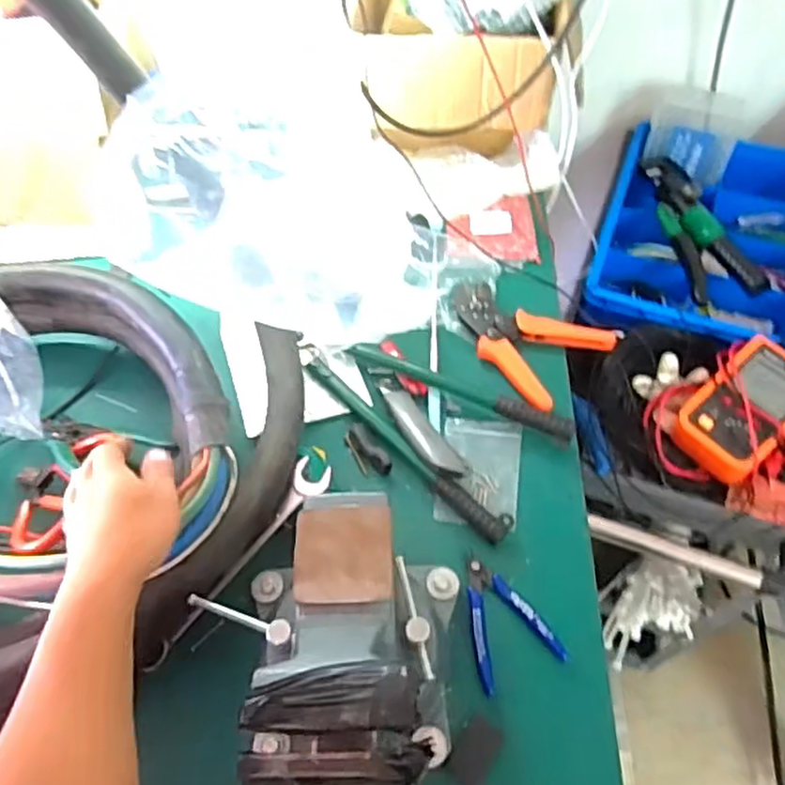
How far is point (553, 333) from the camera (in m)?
0.768
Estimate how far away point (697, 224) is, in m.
0.957
